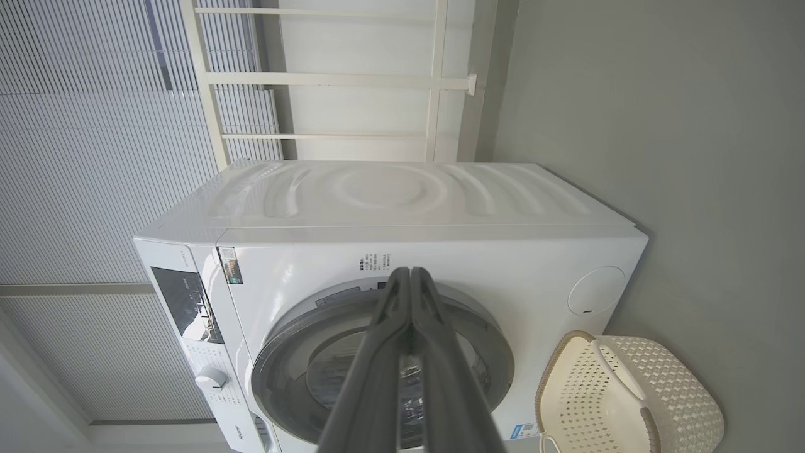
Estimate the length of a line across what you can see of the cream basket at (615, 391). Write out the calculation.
Actual size: about 26.4 cm
Edge pixels: (536, 391), (707, 391)
Apparent size = 707 - 536 = 171 px
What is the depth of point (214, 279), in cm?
44.3
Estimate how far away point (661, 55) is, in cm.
44.9
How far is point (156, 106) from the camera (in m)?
1.113
